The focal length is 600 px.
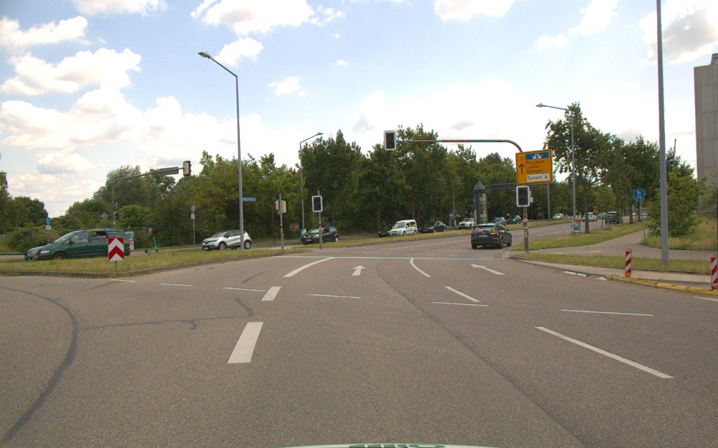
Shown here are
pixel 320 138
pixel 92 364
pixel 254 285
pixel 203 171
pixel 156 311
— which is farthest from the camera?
pixel 320 138

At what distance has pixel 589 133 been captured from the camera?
50.8 metres

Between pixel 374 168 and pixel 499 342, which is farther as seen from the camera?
pixel 374 168

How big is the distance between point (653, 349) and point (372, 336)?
3430 mm

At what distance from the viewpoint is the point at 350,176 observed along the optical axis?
2496 inches

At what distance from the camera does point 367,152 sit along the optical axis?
242 ft

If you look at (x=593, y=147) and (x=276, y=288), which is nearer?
(x=276, y=288)

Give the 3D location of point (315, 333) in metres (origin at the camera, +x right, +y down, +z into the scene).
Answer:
(-0.68, 1.50, 8.38)

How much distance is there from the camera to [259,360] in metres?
6.82

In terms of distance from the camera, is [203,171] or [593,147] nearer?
[593,147]

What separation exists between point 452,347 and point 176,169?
36.9 metres

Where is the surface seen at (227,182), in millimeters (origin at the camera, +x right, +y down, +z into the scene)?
(-12668, -3300, 55668)

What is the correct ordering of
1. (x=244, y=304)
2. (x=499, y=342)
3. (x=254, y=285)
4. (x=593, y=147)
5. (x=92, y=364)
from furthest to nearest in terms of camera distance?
(x=593, y=147)
(x=254, y=285)
(x=244, y=304)
(x=499, y=342)
(x=92, y=364)

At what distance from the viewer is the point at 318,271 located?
1986 cm

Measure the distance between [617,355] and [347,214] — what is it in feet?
241

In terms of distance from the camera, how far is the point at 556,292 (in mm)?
12784

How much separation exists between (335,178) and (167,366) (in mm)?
56981

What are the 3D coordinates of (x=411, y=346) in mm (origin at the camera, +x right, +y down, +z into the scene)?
(582, 1489, 7452)

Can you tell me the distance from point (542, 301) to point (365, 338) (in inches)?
185

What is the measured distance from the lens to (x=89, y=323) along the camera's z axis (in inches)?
395

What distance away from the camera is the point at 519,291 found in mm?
12852

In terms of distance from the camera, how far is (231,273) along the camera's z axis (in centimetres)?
2019

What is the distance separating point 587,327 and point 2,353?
25.2 ft
